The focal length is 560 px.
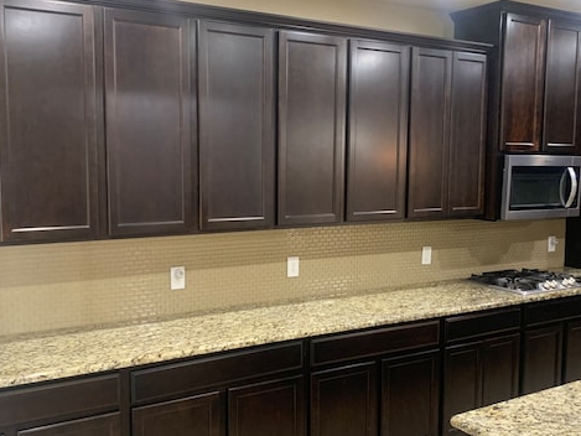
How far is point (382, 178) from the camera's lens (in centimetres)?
333

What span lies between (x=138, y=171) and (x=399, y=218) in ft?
5.38

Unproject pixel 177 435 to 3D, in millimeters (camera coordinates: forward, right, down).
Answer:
(2465, -504, 971)

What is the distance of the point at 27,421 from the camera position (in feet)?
6.96

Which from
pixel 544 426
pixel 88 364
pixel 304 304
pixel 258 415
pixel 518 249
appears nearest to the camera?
pixel 544 426

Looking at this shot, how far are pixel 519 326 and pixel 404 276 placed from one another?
0.77 metres

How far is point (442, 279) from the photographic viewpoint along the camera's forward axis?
13.4ft

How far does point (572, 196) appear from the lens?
4002mm

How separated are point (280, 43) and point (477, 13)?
1607 millimetres

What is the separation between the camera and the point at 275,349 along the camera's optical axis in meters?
2.70

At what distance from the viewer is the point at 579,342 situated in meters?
3.92

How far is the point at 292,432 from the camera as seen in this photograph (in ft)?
9.18

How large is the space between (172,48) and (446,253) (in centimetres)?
247

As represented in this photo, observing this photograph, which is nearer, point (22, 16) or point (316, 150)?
point (22, 16)

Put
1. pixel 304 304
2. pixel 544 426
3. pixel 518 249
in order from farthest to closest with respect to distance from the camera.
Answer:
pixel 518 249, pixel 304 304, pixel 544 426

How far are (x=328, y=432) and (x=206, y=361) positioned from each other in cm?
85

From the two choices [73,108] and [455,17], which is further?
[455,17]

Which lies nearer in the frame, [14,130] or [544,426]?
[544,426]

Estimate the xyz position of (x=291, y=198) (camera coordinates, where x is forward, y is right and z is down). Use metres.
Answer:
(3.01, 0.00, -0.10)

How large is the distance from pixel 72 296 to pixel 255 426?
111cm

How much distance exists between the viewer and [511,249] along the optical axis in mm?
4458

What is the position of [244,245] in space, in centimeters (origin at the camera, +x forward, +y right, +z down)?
(324, -27, 16)

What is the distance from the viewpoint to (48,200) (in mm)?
2361
